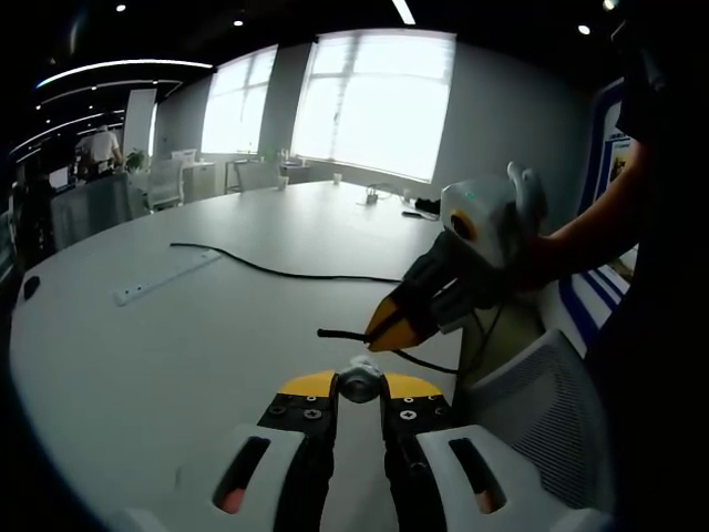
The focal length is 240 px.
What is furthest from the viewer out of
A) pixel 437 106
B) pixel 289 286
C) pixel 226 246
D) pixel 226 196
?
pixel 437 106

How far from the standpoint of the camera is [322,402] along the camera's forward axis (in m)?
0.08

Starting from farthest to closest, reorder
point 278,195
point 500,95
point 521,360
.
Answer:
point 500,95 > point 278,195 > point 521,360

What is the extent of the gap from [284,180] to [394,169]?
1525mm

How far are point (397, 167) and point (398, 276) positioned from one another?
223.2 cm

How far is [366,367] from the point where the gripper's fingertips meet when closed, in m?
0.006

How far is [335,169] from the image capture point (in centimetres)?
270.9

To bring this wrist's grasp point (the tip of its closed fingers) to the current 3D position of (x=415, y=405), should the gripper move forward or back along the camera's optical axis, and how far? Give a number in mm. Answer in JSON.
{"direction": "back", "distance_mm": 38}

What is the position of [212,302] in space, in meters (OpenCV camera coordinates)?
(-0.272, 0.062, 0.373)

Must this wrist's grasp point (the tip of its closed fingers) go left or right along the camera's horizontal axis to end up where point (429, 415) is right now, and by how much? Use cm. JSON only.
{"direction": "right", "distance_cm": 2.2}

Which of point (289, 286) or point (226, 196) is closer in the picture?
point (289, 286)

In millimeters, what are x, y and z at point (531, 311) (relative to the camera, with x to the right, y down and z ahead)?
(1954, 487, 2096)

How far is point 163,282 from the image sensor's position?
0.38 metres

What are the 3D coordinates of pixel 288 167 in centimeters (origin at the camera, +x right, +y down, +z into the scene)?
(-84.2, -121.7, 255.6)

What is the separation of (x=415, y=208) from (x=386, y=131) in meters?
1.45

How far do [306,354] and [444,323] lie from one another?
0.22m

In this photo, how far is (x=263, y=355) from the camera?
11.93 inches

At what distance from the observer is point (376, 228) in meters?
0.92

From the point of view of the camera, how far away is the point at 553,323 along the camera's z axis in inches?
61.43

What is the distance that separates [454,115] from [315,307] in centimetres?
241.7

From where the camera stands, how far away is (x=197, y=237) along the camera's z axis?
58.7 centimetres

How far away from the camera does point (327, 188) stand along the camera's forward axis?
5.178ft

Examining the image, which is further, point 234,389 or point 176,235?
point 176,235

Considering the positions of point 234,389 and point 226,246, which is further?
point 226,246

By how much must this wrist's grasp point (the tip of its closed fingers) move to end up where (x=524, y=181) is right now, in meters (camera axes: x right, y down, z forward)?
(0.113, -0.120, 0.010)

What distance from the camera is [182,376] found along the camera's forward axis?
0.23 meters

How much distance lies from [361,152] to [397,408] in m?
2.88
